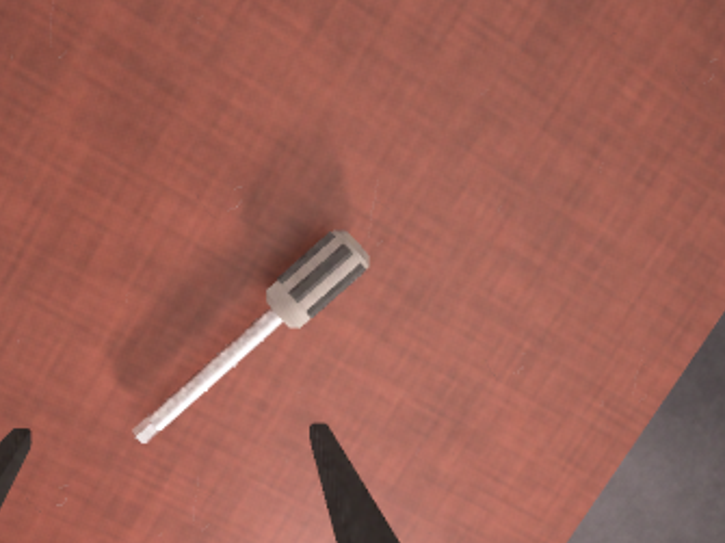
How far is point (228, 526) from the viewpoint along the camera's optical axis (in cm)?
28.7

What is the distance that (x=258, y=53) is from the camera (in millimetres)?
245

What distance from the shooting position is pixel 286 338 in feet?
0.906

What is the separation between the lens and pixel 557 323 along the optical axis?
1.035 feet

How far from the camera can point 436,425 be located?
0.308m

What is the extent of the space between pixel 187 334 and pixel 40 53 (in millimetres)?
137

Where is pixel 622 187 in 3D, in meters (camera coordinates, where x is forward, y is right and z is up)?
(0.310, 0.118, 0.041)

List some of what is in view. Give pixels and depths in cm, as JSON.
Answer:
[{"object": "screwdriver", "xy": [286, 306], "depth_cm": 24.9}]

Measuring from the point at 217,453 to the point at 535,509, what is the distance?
0.549 feet

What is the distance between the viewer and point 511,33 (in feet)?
0.911

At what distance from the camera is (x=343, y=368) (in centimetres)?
28.8

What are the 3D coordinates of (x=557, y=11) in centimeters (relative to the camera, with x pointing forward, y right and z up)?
(28.2, 8.4, 11.6)

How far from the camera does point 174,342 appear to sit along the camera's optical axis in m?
0.260

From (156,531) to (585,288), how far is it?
0.779 feet
